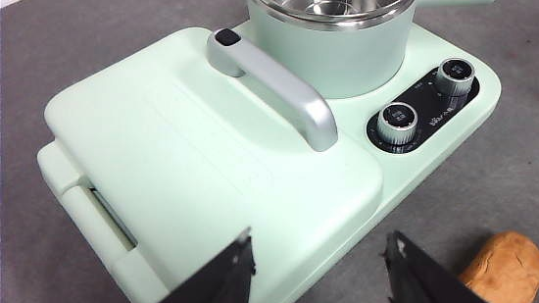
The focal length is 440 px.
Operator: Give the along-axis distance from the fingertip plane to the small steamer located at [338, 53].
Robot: about 10.6in
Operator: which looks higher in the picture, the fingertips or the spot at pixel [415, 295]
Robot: the fingertips
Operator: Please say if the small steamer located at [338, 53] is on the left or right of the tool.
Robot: right
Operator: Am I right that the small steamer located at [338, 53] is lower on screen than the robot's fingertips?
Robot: no
